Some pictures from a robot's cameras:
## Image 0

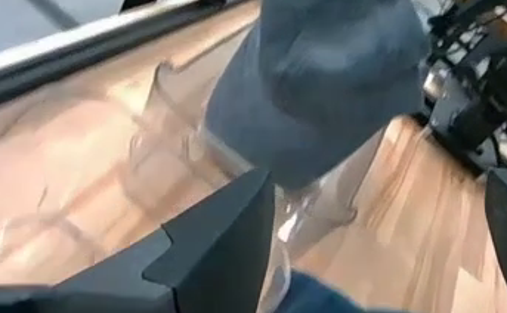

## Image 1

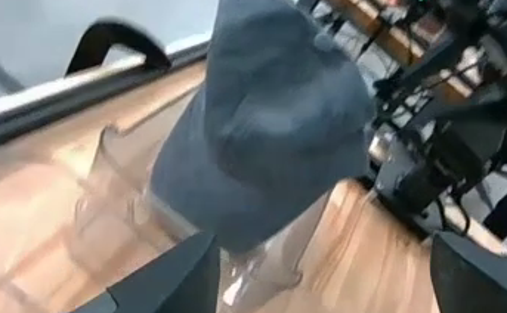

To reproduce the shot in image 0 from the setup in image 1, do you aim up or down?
down
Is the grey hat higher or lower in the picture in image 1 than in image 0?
lower
